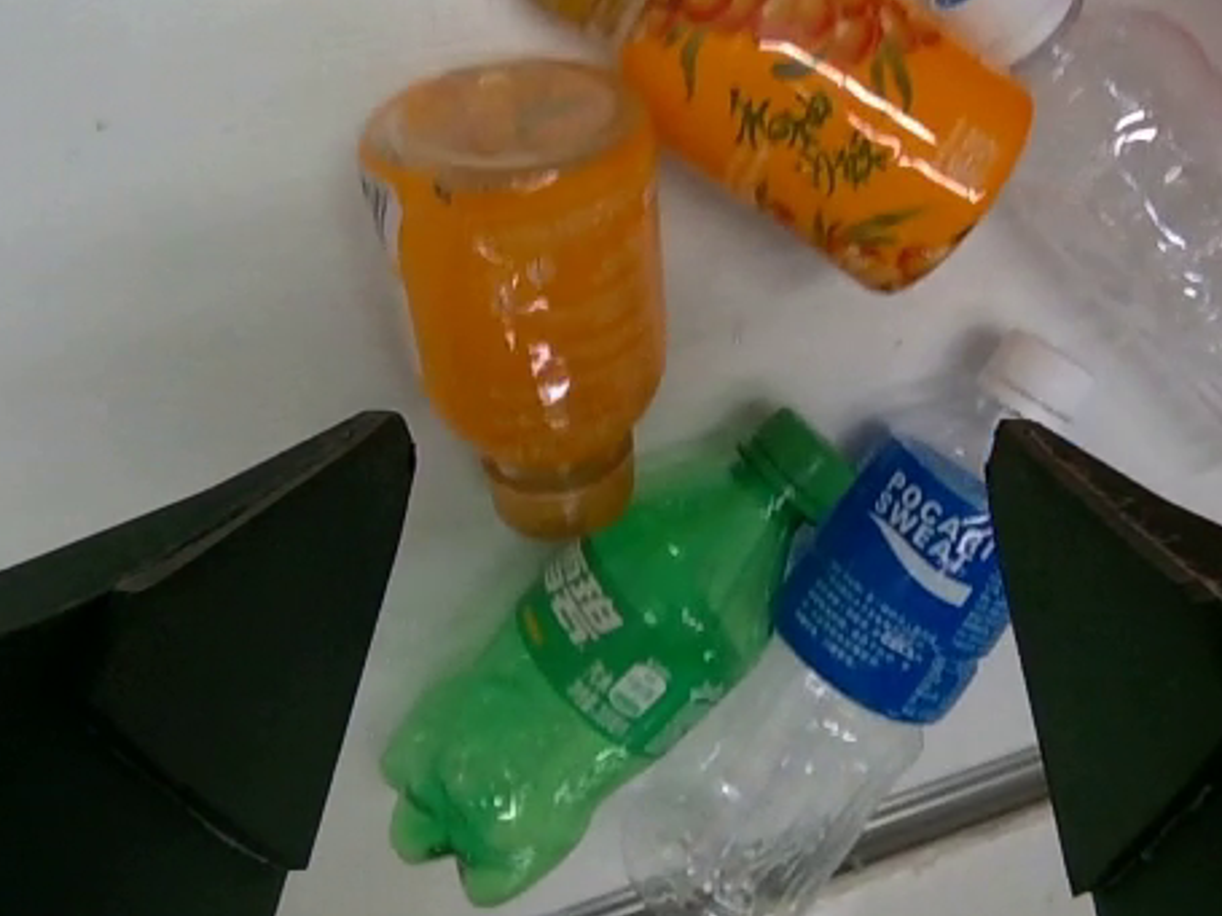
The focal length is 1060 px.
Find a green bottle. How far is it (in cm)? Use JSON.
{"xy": [640, 621], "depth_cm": 27.4}
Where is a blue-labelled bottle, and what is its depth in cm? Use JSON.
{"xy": [742, 823], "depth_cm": 35.7}
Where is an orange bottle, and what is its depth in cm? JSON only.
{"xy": [790, 71], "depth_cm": 22.7}
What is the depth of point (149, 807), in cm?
8.5
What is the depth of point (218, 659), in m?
0.096
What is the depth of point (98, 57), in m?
0.243
